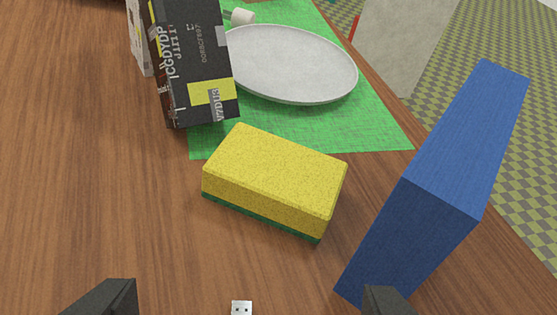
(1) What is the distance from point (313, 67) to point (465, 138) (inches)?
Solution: 10.5in
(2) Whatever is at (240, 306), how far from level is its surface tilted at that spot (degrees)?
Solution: 0°
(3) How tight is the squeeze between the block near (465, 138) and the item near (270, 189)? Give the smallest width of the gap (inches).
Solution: 1.0in
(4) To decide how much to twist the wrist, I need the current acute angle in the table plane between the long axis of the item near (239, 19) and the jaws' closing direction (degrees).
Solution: 17°
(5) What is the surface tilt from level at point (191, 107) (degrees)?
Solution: 51°
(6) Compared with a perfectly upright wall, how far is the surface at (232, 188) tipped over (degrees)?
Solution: 0°
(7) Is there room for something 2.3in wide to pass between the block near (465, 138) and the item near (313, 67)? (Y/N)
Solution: Y
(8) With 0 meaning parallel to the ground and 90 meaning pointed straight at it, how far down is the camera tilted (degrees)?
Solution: 43°
